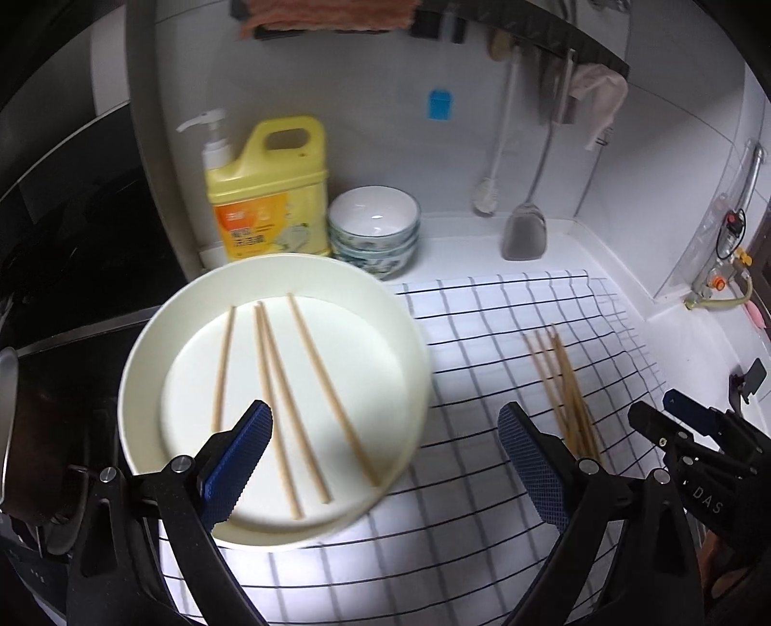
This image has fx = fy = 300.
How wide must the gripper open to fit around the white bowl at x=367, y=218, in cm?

Roughly 11.1 cm

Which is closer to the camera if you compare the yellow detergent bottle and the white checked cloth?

The white checked cloth

